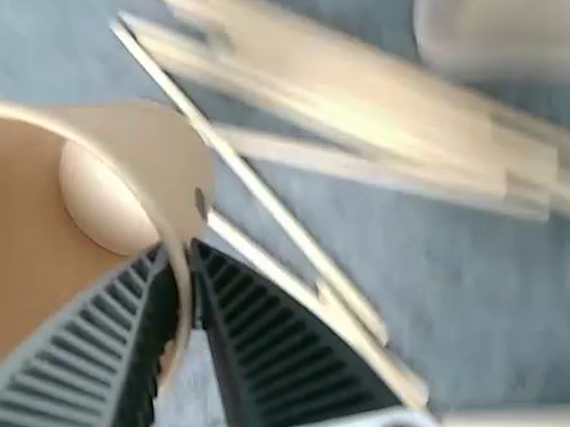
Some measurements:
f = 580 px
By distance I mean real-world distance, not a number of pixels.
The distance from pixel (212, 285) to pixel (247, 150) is 18.1 cm.
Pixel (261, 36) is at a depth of 28.4 cm.
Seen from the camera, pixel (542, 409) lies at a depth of 28.4 cm.
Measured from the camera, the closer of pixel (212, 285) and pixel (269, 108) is pixel (212, 285).
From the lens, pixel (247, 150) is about 29.0 cm away.
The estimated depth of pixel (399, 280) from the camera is 28.7 cm.
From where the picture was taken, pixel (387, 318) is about 28.9 cm away.
